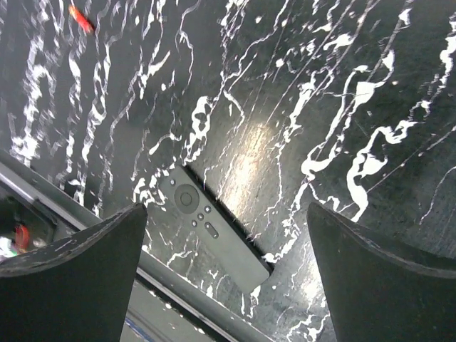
Prompt: Still short of the red battery @ [80, 18] after the jaws advance 200 mm straight ahead?
Response: yes

Prompt: Does the red battery @ [80, 18] appear on the right-hand side relative to the gripper?
Response: no

